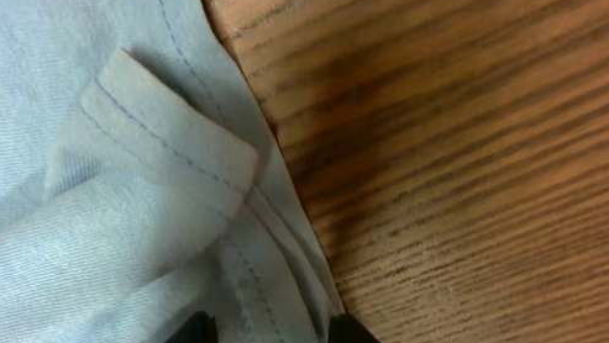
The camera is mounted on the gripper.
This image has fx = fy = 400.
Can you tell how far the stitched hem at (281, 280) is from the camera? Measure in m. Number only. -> 0.104
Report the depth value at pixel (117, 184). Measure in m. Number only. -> 0.092
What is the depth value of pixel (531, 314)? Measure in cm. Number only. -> 11.2
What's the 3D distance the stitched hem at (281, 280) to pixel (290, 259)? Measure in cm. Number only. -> 0.6
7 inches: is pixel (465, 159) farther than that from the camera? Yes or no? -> no
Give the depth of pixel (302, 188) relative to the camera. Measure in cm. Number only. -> 10.1
